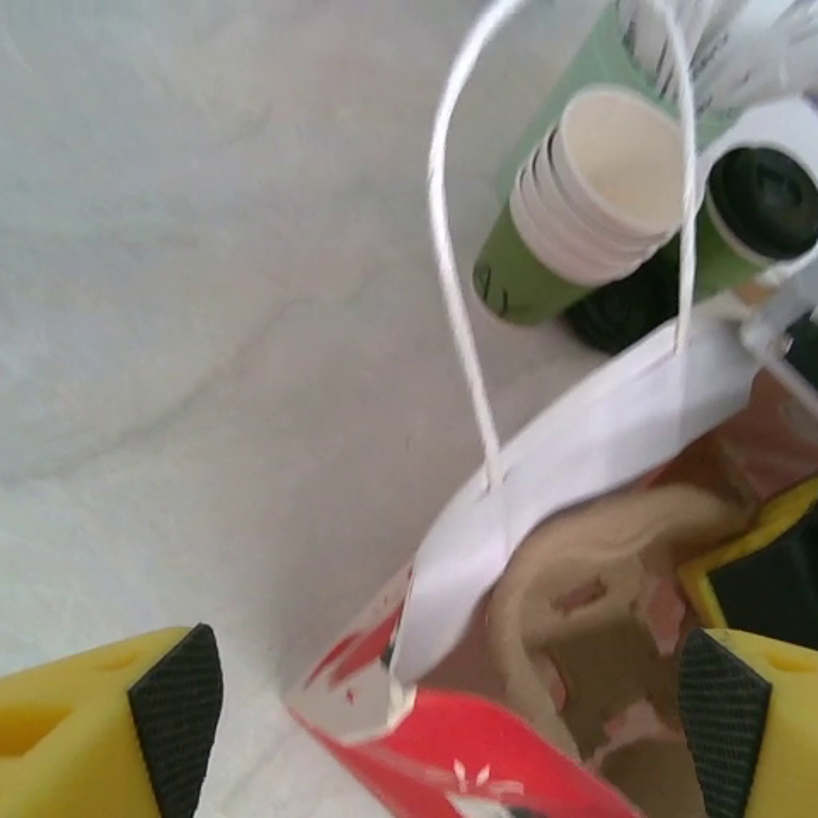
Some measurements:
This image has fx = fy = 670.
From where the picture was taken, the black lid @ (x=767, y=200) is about 0.43 m away.
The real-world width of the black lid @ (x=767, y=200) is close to 0.08 m.
